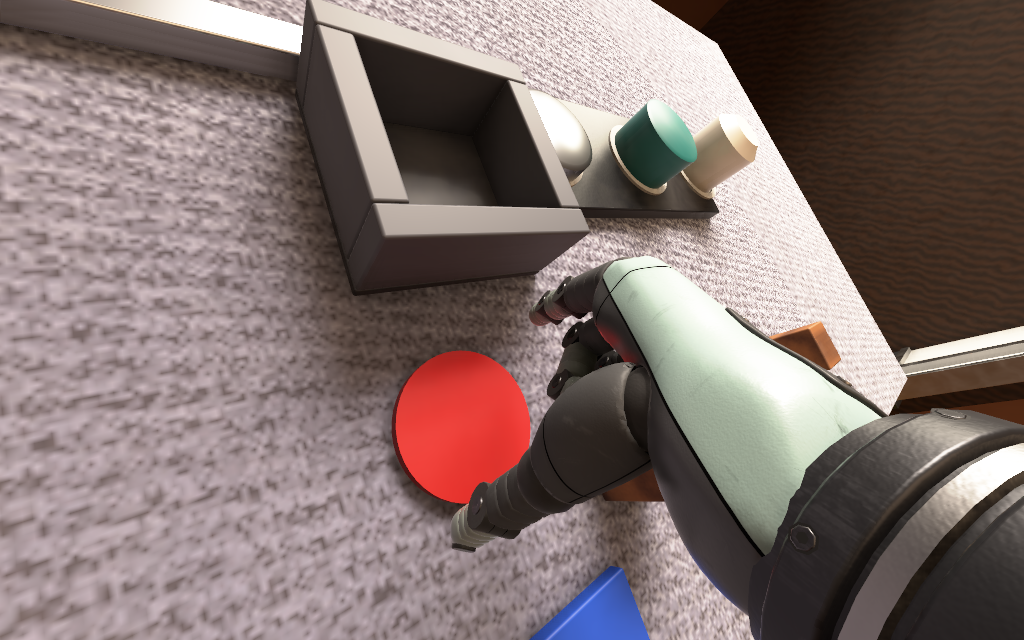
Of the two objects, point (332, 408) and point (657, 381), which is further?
point (332, 408)

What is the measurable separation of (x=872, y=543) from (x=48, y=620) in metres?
0.23

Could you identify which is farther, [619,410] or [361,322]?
[361,322]

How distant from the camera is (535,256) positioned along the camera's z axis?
0.27 m

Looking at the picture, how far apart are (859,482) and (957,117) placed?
2.55m

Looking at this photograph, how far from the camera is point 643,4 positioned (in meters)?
0.78

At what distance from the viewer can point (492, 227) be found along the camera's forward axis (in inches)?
8.50

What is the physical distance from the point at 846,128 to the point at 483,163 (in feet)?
7.94

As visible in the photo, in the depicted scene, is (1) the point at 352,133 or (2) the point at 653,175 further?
(2) the point at 653,175

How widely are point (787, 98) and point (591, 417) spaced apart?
2700 millimetres

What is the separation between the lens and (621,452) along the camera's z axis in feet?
0.31

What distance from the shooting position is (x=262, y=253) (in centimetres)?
20.9

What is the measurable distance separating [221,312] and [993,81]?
8.651ft

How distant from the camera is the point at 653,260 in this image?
13.0cm

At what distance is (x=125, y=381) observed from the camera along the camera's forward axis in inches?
6.34

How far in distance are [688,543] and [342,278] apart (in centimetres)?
21.7

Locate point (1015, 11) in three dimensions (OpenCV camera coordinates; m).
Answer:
(1.929, -1.182, 1.453)

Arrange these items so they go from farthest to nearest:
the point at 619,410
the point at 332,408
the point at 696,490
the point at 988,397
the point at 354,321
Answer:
the point at 988,397, the point at 354,321, the point at 332,408, the point at 619,410, the point at 696,490

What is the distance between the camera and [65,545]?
0.14 metres

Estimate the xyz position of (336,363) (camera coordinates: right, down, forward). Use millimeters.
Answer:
(-97, 24, 209)

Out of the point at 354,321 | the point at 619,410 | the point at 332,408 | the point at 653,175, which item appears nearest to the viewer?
the point at 619,410

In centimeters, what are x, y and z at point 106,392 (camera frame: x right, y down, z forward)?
(-16.8, 3.0, 15.7)

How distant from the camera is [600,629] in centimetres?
22.4
